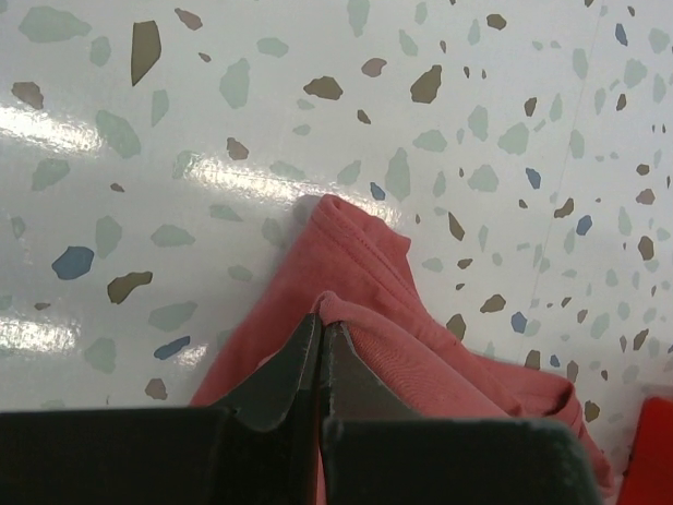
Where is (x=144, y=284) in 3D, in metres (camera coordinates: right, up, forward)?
(-0.082, -0.014, 0.184)

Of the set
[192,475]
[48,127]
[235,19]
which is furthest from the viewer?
[235,19]

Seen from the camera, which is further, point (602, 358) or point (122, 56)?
point (602, 358)

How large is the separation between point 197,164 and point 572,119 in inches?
9.01

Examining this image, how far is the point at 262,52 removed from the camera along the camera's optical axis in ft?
0.627

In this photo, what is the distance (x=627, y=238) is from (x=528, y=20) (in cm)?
16.8

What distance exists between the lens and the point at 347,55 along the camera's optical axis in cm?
20.6

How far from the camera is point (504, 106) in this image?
0.244 m

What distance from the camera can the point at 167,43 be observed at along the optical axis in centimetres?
17.7

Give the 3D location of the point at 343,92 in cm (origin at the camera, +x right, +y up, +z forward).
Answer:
(0.3, 7.8, 20.7)

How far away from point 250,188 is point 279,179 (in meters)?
0.014

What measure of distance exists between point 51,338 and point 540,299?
0.267m

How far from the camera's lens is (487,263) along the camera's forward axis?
252 mm

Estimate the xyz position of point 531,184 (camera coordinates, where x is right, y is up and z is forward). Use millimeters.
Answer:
(120, 42, 258)

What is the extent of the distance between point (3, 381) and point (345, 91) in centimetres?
19.1

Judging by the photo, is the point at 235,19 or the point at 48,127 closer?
the point at 48,127

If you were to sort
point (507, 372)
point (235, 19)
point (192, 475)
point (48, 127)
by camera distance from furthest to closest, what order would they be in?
1. point (507, 372)
2. point (235, 19)
3. point (48, 127)
4. point (192, 475)

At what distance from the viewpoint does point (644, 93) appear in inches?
11.29

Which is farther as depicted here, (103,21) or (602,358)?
(602,358)

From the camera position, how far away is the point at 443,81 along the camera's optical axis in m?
0.227

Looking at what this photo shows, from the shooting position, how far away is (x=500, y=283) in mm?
258

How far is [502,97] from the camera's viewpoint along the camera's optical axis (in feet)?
0.796

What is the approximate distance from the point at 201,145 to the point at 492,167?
16.1cm
